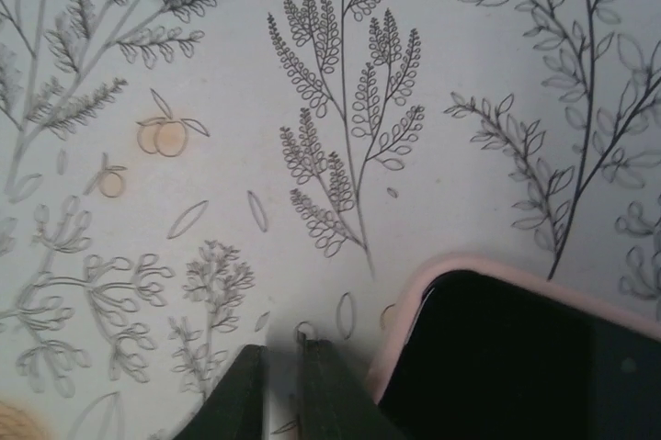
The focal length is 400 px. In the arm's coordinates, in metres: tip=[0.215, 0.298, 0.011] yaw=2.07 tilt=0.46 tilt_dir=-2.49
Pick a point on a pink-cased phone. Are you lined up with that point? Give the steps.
Pink-cased phone: pixel (450, 264)
Going straight down, the gripper lands at: (292, 358)
Error right in the image ~ 0.038 m
Error up in the image ~ 0.024 m
Image right, in the arm's axes = (cos(yaw), sin(yaw)) = (cos(2.07), sin(2.07)) = (-0.479, 0.878)
Image up, in the arm's axes = (-sin(yaw), cos(yaw)) = (-0.878, -0.479)
Move = error right * image right + error up * image up = 0.038 * (-0.479, 0.878) + 0.024 * (-0.878, -0.479) = (-0.039, 0.022) m
New position = tip + move = (0.215, 0.298) + (-0.039, 0.022) = (0.176, 0.320) m
Distance to move = sqrt((-0.039)**2 + 0.022**2) = 0.045 m
Lined up (within 0.02 m)? 0.045 >= 0.02, so no
